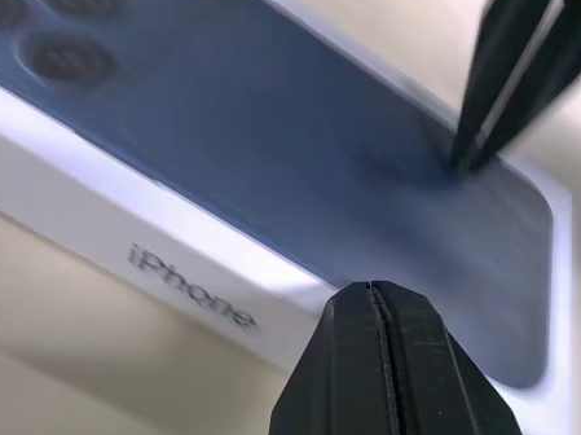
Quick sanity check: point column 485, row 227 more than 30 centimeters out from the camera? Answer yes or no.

no

